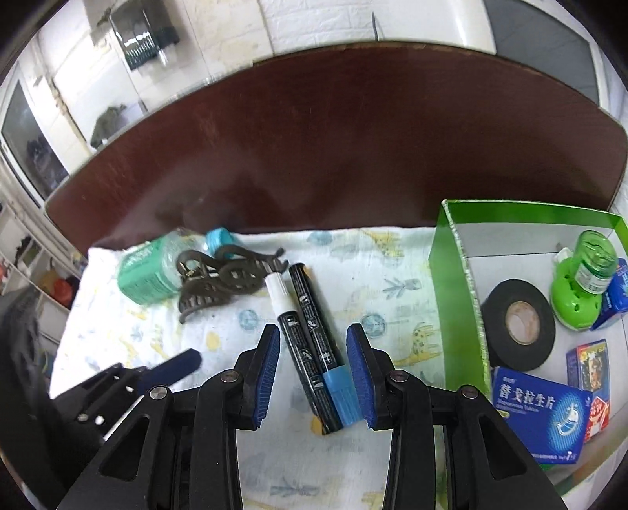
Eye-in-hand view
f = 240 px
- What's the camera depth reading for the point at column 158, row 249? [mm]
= 200
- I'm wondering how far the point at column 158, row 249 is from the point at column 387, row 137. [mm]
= 218
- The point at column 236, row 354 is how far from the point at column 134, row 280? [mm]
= 132
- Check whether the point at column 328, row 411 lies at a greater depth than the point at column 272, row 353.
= Yes.
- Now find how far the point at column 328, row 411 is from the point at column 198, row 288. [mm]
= 142
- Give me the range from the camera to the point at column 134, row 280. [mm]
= 196
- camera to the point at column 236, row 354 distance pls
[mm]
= 184
